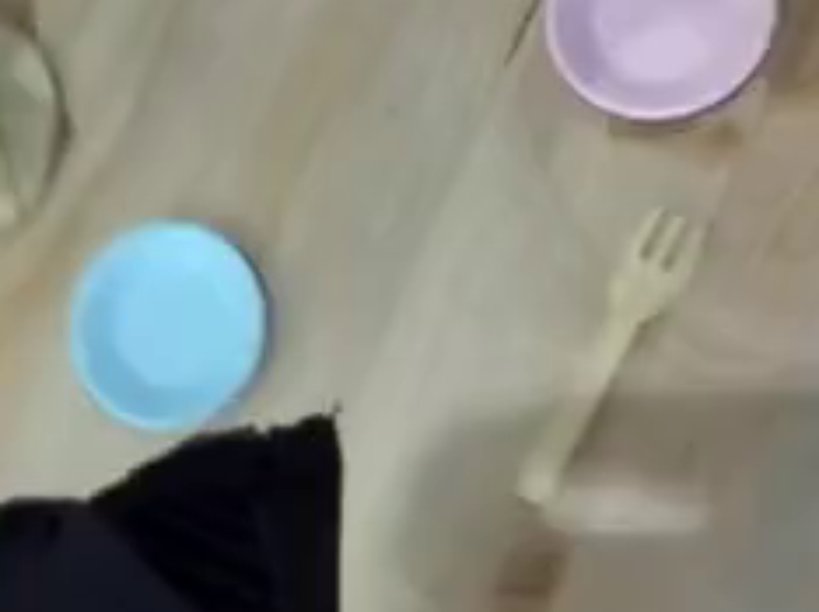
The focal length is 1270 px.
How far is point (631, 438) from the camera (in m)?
0.445
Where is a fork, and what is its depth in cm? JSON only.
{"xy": [649, 285], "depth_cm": 44.9}
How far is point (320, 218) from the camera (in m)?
0.487
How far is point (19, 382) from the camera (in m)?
0.513
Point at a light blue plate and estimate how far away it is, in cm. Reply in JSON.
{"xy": [166, 306], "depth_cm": 49.5}
